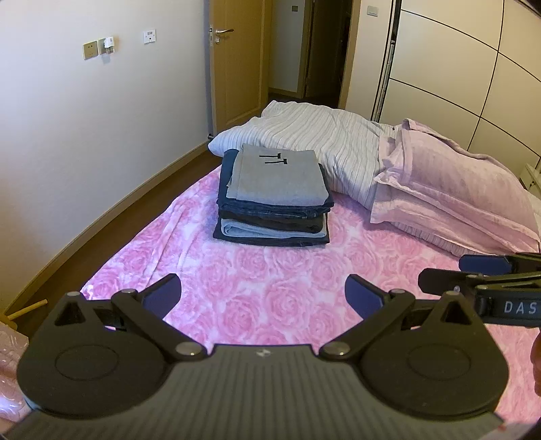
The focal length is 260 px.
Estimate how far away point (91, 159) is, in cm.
111.3
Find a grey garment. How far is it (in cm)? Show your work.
Location: (269, 176)
Opposite edges: (232, 172), (323, 180)
Span in pixels = √((323 − 232)² + (180 − 172)²) = 91 px
Real span ≈ 23.3 cm
Distance from the camera = focal length × real span ÷ span in pixels = 260 × 23.3 ÷ 91 = 66.6 cm
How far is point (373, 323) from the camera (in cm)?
7.1
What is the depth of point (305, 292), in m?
0.594
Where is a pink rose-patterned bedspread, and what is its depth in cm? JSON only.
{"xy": [243, 293], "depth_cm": 57.3}
